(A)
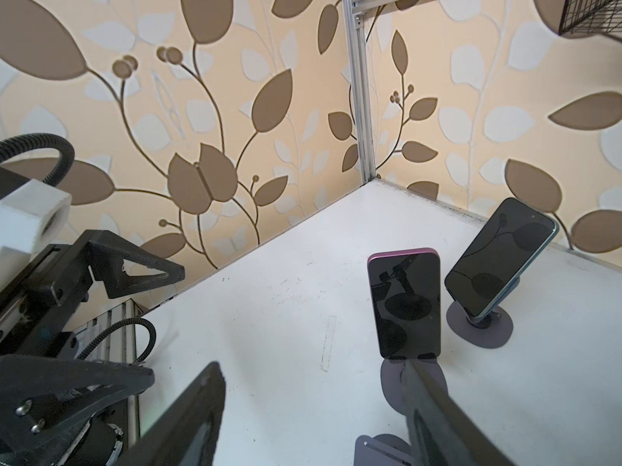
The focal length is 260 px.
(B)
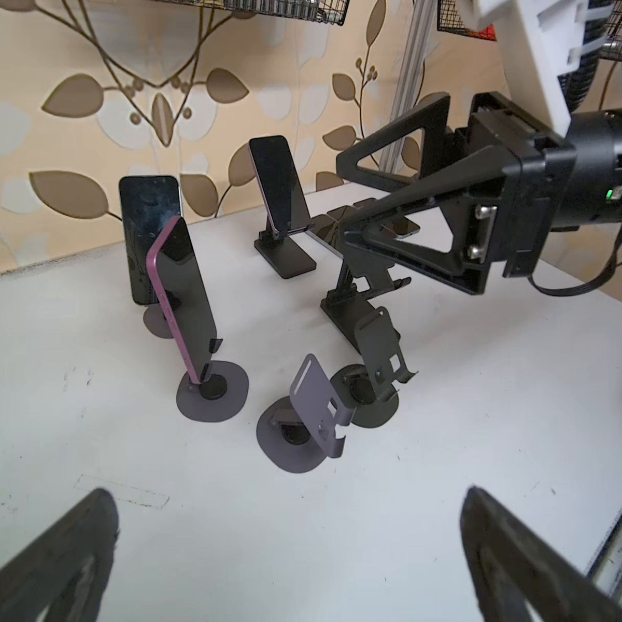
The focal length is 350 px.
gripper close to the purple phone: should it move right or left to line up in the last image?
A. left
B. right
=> A
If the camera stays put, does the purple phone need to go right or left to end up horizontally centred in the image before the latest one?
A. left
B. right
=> A
